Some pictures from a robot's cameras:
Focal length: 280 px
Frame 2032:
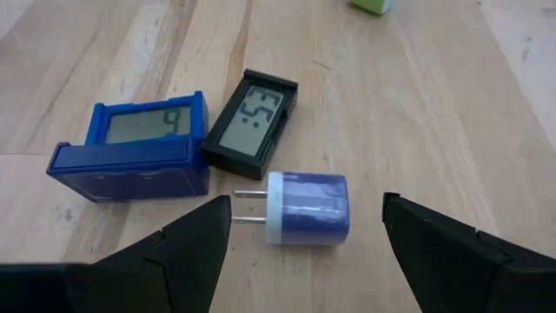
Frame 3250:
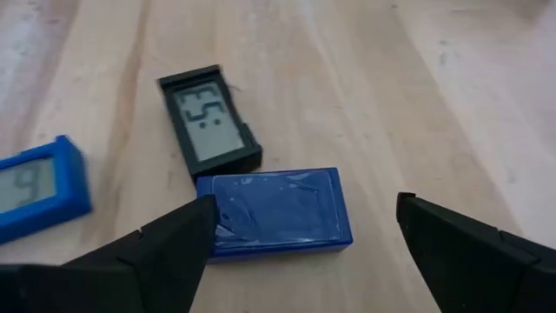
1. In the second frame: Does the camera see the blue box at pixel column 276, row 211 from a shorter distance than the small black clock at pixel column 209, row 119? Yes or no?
yes
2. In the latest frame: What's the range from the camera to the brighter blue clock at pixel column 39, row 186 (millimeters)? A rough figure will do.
Looks like 114 mm.
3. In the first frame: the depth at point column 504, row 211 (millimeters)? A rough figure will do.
About 141 mm from the camera.
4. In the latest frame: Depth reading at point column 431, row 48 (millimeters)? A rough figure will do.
Roughly 188 mm.
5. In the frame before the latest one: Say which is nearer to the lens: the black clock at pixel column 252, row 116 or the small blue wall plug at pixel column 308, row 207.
The small blue wall plug is in front.
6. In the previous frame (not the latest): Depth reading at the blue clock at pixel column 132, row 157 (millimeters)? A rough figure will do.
121 mm.
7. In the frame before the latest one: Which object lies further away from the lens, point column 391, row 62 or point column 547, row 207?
I think point column 391, row 62.
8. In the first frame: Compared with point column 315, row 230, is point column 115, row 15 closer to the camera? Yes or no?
no
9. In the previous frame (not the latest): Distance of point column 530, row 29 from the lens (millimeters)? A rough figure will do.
It's 213 mm away.
